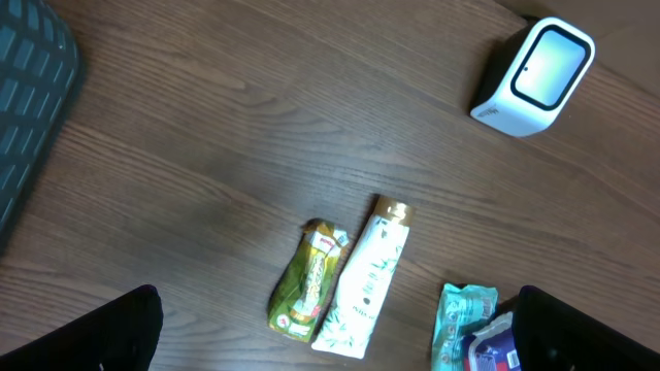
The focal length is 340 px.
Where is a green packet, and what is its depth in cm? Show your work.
Position in the image: (301, 290)
Edge pixels: (284, 334), (328, 222)
Span in pixels = √((328 - 284)² + (334 - 222)²) = 120 px
True span ≈ 13.7 cm
Depth = focal length × true span / span in pixels = 340 × 13.7 / 120 = 38.8 cm
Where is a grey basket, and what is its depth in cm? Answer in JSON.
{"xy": [39, 61], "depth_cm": 29.0}
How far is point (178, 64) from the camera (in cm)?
39.1
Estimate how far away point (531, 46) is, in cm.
38.3
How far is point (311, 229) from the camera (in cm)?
39.6
